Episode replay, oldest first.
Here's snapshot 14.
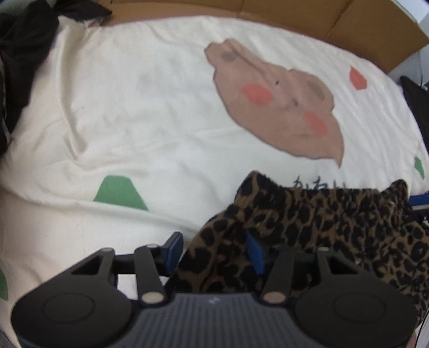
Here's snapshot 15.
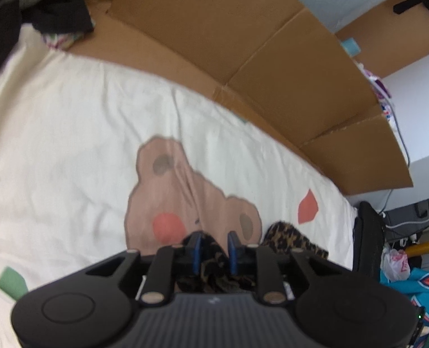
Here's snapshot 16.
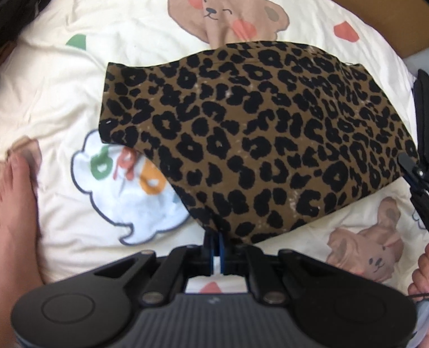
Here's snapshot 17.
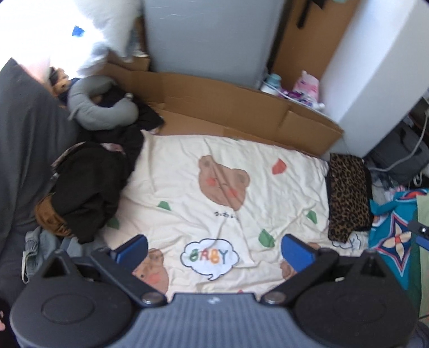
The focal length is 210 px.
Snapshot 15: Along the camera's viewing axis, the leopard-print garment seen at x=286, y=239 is 24.1 centimetres out.
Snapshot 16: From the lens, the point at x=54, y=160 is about 18.4 centimetres away.
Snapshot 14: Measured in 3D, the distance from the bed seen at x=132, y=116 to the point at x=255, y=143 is 13.4 centimetres.
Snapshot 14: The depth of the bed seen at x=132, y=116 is 19.7 centimetres.
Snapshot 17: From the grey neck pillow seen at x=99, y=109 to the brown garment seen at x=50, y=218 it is 39.7 centimetres.
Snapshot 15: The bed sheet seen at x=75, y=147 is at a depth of 18.6 centimetres.
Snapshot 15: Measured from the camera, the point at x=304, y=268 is 7.2 centimetres away.
